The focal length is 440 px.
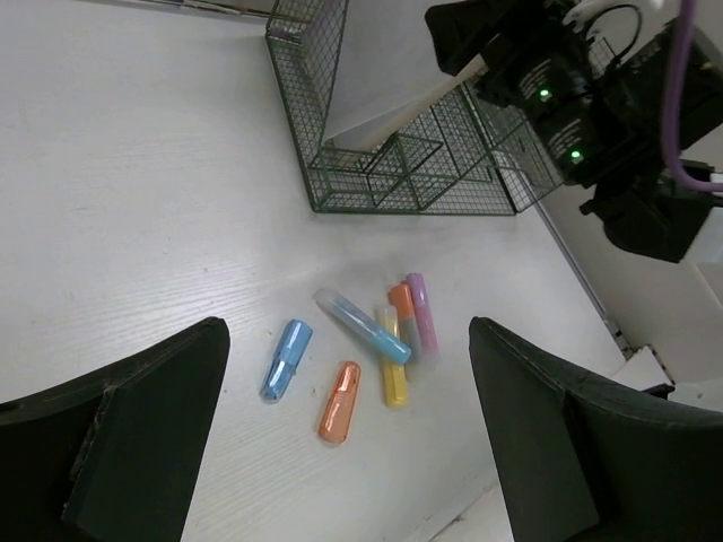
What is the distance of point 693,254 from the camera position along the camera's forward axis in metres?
0.330

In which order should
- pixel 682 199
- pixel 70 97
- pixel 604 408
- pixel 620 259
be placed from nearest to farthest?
pixel 604 408, pixel 682 199, pixel 70 97, pixel 620 259

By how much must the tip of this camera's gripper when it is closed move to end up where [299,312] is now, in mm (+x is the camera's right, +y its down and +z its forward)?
(-64, 21, 327)

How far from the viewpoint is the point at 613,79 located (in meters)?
0.301

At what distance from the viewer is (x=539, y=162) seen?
2.631 feet

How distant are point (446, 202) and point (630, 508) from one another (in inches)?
25.35

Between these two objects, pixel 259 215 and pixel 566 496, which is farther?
pixel 259 215

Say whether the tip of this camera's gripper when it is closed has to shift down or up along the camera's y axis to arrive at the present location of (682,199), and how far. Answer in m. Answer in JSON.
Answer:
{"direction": "up", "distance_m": 0.072}

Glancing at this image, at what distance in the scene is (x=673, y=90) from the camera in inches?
10.90

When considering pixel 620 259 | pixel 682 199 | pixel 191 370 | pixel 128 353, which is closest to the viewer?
pixel 191 370

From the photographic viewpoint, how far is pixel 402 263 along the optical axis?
58.3cm

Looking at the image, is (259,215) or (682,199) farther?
(259,215)

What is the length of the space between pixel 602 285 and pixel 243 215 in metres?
0.674

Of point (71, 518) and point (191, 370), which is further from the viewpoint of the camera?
point (191, 370)

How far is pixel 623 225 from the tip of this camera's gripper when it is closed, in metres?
0.282

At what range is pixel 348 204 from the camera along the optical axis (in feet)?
1.885

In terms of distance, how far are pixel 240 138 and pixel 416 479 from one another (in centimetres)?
43.9

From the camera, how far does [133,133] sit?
1.529 ft

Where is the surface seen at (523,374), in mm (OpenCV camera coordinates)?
(36, 22, 99)

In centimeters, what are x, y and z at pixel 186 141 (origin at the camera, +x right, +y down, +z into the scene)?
(-20.0, -15.3, 49.5)

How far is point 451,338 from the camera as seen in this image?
1.869 ft

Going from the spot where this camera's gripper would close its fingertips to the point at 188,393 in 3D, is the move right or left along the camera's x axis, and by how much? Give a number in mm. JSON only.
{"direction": "left", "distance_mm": 41}

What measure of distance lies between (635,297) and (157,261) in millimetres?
778

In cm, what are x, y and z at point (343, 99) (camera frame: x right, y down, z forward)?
(-2.5, -21.3, 52.9)

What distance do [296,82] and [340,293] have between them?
31.9 centimetres

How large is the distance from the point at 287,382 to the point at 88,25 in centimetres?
45.8

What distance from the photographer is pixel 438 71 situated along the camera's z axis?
440 mm
